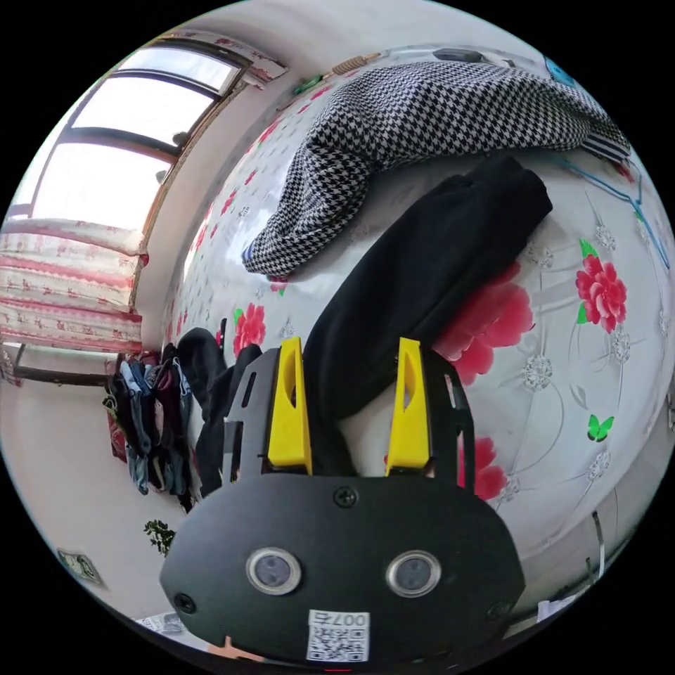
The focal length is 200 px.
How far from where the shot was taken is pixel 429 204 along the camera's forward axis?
0.468 ft

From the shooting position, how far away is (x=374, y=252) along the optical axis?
16.7 cm

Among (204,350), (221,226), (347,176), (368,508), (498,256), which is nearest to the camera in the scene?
(368,508)

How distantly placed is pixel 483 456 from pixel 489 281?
15.5cm

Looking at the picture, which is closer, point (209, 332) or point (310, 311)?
point (310, 311)

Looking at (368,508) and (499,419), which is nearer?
(368,508)

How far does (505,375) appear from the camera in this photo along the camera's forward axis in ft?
0.421

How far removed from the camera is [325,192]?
0.189m

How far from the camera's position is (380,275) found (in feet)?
0.547

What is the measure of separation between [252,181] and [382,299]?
72.4cm

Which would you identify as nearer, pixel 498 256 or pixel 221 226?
pixel 498 256

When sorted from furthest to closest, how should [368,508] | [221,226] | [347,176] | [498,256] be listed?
[221,226]
[347,176]
[498,256]
[368,508]

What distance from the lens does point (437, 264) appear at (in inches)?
5.65

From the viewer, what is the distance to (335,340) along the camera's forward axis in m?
0.177

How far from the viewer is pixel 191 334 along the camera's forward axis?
0.446m

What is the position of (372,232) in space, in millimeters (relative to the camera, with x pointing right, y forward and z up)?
(41, 221, 137)

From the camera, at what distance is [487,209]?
10.5 cm

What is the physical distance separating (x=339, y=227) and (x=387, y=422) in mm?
238

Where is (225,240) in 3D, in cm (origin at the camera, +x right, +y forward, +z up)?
(-37.9, 54.3, 34.3)

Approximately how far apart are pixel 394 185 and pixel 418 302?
0.590ft

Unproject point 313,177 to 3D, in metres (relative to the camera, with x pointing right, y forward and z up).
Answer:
(-0.030, 0.180, 0.192)

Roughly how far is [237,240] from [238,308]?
0.232 meters

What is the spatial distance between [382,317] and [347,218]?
0.487 ft
